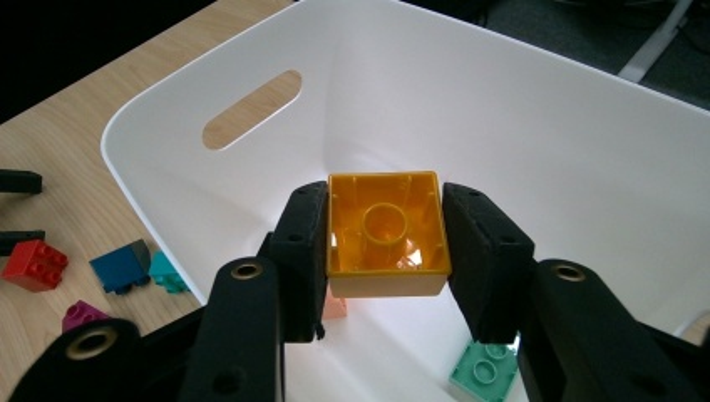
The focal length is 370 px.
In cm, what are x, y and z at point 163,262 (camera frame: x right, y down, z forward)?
(-14.1, 4.6, 26.8)

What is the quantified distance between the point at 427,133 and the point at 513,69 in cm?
8.7

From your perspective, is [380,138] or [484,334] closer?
[484,334]

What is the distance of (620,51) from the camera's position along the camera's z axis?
1.380 metres

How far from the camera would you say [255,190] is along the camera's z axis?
11.21 inches

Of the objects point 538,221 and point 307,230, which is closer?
point 307,230

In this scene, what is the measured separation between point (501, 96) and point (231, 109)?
1.008ft

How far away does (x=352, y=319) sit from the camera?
0.840 ft

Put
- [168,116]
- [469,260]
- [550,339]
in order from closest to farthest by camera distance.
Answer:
[550,339], [469,260], [168,116]

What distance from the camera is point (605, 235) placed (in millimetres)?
206

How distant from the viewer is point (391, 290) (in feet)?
0.338

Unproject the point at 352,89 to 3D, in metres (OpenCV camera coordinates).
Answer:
(-0.001, -0.087, 0.284)

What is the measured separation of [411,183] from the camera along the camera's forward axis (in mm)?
112

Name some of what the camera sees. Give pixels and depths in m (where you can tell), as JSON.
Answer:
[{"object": "mint green brick", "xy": [486, 369], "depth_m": 0.225}, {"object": "orange brick", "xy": [385, 233]}, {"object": "white bin", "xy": [503, 108], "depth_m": 0.208}]

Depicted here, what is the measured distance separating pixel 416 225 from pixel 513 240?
4.2 cm

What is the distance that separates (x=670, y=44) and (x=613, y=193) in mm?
1687

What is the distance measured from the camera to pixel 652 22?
1.452m

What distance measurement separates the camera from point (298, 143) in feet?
0.968
